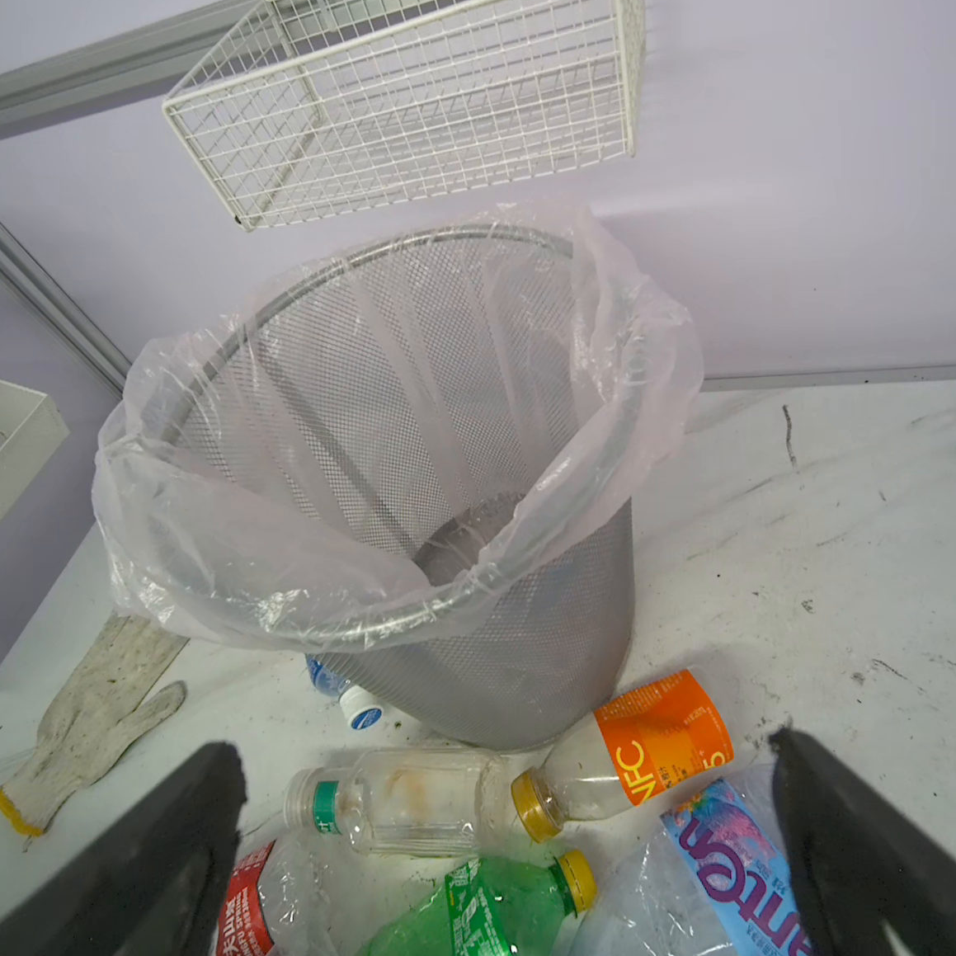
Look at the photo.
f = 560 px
**What's the forward offset of the bin located at column 530, row 652 from the fingertips along the tool axis?**
0.159 m.

**lateral offset of the bin located at column 530, row 652 from the gripper fingers?**
0.020 m to the right.

